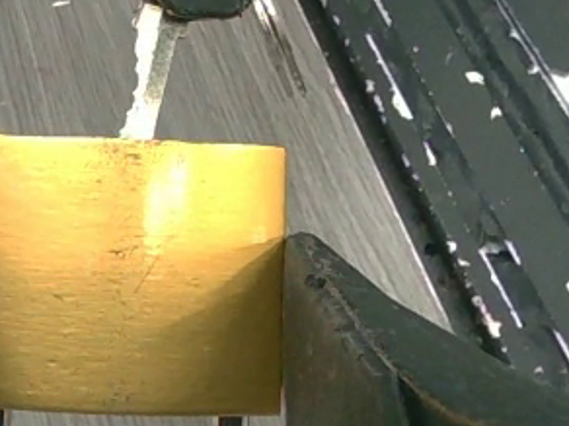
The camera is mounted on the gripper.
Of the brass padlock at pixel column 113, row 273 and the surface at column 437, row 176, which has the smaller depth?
brass padlock at pixel column 113, row 273
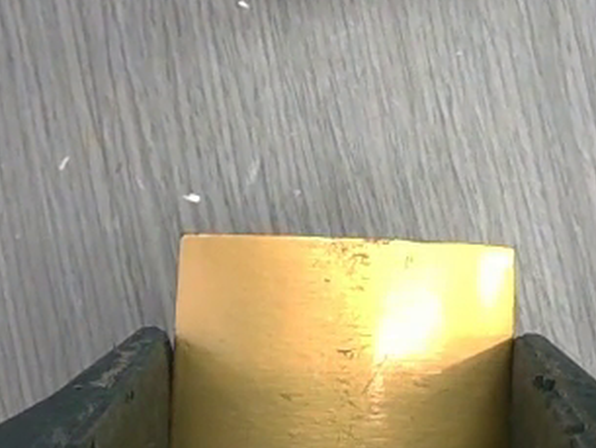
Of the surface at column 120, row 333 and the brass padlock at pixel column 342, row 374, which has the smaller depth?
brass padlock at pixel column 342, row 374
